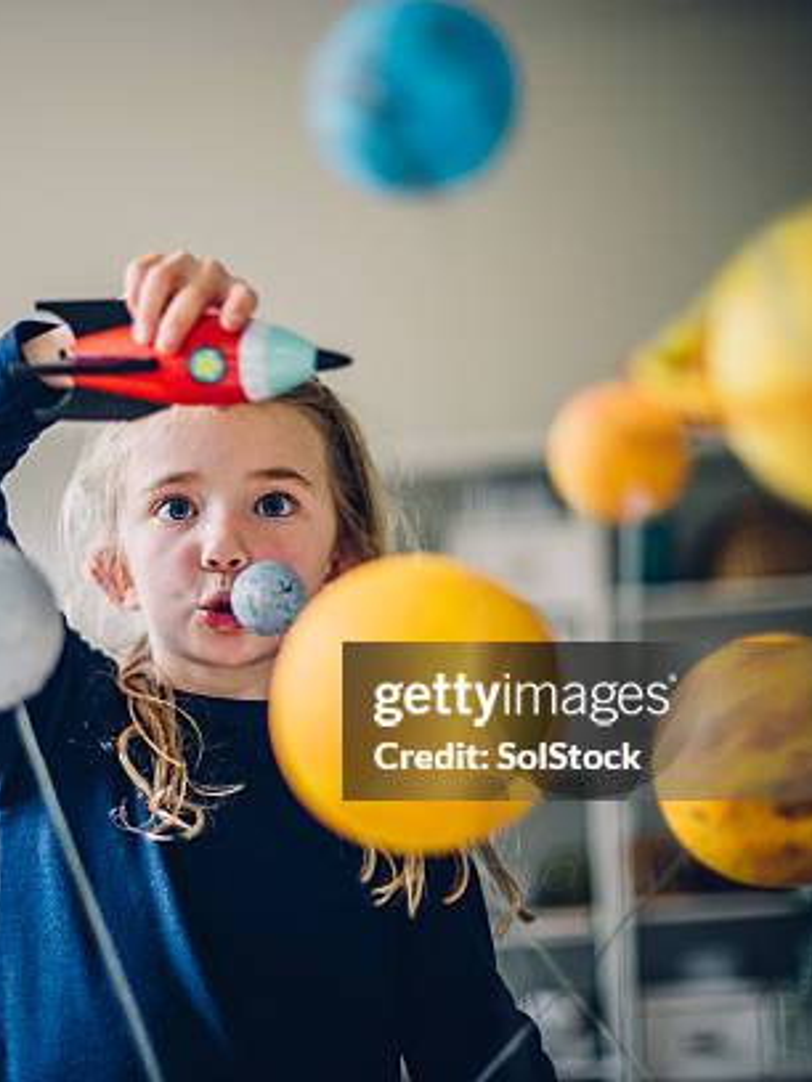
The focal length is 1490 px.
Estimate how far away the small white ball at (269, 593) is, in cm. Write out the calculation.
Opposite edges: (230, 598), (307, 598)
Physical span ≈ 3.5 cm
Span in pixels = 307 − 230 = 77 px
Depth = focal length × physical span / span in pixels = 1490 × 3.5 / 77 = 67.7 cm
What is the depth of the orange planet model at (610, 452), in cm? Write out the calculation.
Opposite edges: (617, 380), (616, 526)
Physical span ≈ 6.6 cm
Span in pixels = √((617 − 616)² + (526 − 380)²) = 146 px
Depth = focal length × physical span / span in pixels = 1490 × 6.6 / 146 = 67.4 cm
